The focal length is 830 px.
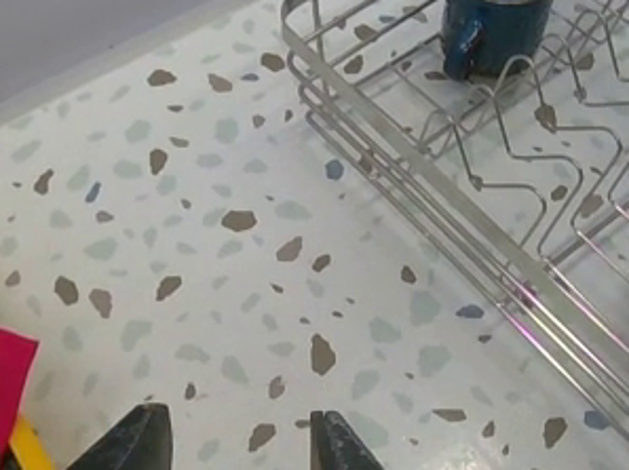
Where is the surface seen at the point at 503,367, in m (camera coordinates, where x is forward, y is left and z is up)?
(0.468, -0.107, -0.076)

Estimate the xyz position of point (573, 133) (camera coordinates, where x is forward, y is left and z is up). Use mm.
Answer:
(554, -170, 66)

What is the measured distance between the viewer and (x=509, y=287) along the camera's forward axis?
0.494 meters

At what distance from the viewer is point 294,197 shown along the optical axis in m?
0.523

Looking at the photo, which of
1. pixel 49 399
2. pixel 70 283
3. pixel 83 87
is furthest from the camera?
pixel 83 87

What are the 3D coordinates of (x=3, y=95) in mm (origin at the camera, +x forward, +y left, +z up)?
(560, 213, 95)

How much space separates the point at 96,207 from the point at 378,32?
23.4cm

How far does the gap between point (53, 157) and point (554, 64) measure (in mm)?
346

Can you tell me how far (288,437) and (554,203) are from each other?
226 millimetres

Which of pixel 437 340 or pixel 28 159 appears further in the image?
pixel 28 159

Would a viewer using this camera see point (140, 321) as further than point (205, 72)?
No

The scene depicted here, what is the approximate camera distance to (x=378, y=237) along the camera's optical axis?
510 mm

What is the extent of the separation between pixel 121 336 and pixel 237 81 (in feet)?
0.657

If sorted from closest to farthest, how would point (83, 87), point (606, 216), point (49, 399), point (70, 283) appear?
point (49, 399) → point (70, 283) → point (606, 216) → point (83, 87)

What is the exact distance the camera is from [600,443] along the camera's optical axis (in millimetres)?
447

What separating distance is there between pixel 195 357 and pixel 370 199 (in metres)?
0.150

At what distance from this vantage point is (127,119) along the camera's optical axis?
0.551 meters

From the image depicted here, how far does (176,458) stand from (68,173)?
0.203 meters

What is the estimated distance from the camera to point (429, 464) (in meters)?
0.438

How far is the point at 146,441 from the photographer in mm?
120

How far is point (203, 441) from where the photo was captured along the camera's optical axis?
0.440 metres

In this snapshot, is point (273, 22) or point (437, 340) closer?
point (437, 340)

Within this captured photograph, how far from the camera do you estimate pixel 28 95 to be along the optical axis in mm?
559
